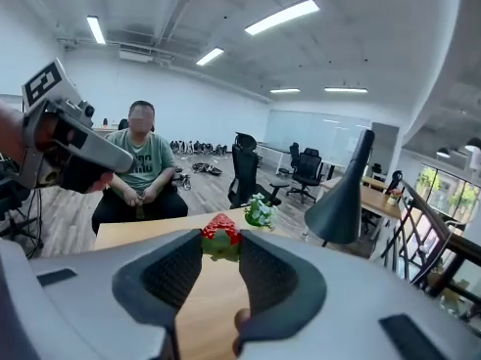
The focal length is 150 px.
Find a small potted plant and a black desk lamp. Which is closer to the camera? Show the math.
Small potted plant: at (259, 212), depth ≈ 56.7 cm
Black desk lamp: at (333, 218), depth ≈ 26.2 cm
Compare the depths: 26.2 < 56.7
Answer: black desk lamp
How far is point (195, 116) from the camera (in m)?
5.19
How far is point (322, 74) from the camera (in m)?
3.86
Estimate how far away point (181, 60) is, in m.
4.16
